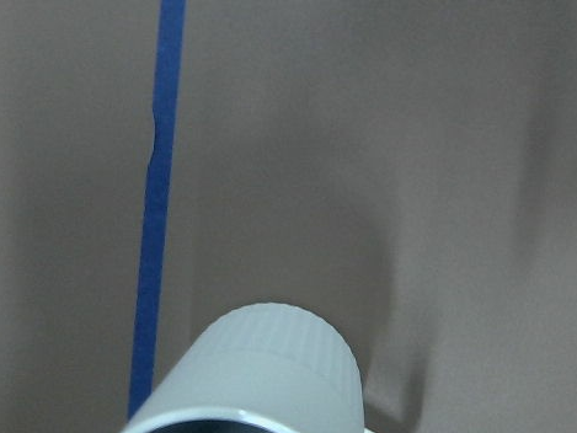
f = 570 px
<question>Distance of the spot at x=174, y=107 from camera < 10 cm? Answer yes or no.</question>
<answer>No.</answer>
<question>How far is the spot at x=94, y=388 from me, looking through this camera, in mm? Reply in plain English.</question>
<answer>The range from the camera to the spot at x=94, y=388 is 265 mm.</answer>
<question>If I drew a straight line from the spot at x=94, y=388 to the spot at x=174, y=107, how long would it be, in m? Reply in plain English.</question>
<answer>Measured point to point, the spot at x=94, y=388 and the spot at x=174, y=107 are 0.131 m apart.</answer>
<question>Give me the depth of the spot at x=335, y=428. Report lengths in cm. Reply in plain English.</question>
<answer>The range from the camera to the spot at x=335, y=428 is 16.6 cm.</answer>
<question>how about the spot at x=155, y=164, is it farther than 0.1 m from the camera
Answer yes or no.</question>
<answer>Yes.</answer>
